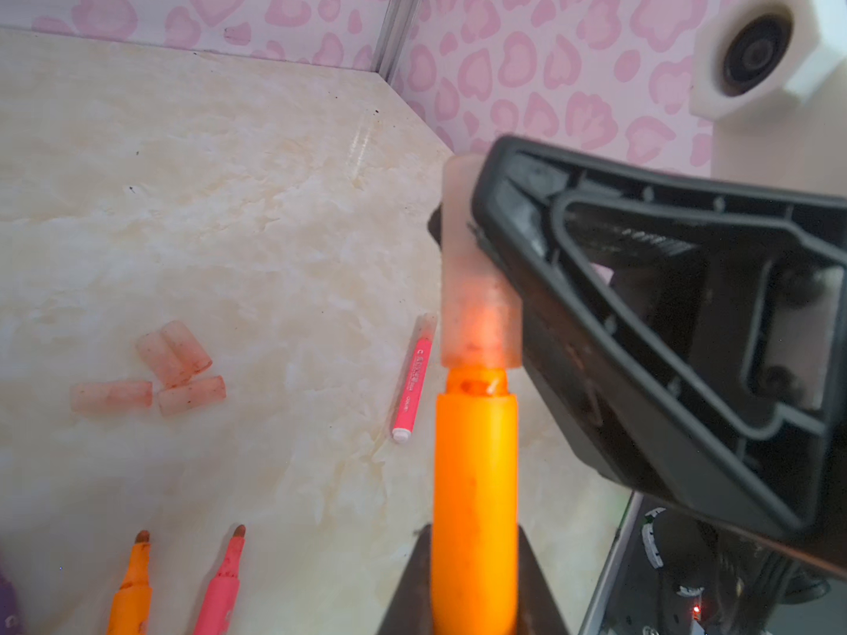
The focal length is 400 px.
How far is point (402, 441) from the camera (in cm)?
32.3
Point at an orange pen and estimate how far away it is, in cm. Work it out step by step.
Location: (474, 579)
Edges: (436, 415), (516, 416)
Size in the image = √((516 - 436)² + (416 - 415)²) = 80 px
Physical size ≈ 1.4 cm
Depth = focal length · physical size / size in the image = 400 · 1.4 / 80 = 7.0 cm
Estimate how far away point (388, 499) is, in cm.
29.1
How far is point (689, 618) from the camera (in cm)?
34.7
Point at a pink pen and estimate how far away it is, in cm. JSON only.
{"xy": [214, 617], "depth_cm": 20.2}
